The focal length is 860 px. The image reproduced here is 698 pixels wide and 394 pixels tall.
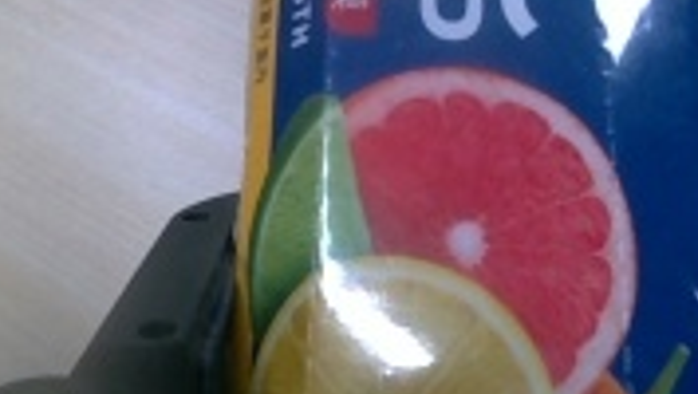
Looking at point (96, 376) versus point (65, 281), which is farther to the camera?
point (65, 281)

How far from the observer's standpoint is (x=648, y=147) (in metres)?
0.07

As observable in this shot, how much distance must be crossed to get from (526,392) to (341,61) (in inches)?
1.16

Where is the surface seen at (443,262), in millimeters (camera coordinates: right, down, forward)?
(7, 5, 65)

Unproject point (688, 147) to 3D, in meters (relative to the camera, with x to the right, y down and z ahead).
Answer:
(0.028, -0.004, 0.069)

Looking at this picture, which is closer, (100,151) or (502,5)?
(502,5)

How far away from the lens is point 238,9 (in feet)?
0.66

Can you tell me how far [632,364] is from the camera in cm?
6.4

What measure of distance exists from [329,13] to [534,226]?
24mm

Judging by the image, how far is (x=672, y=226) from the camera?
0.07 metres

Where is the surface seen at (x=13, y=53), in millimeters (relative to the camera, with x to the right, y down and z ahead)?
(-80, -34, 208)

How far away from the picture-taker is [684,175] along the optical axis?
6.8 cm

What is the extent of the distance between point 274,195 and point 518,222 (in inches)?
0.76

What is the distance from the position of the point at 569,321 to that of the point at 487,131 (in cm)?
1.6

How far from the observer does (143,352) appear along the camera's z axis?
6.7 cm

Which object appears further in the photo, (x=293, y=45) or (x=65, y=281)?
(x=65, y=281)

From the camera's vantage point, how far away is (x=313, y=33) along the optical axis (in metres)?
0.07

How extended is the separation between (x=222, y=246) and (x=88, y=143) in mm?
125

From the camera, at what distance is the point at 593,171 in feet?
0.22

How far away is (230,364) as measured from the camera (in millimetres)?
71
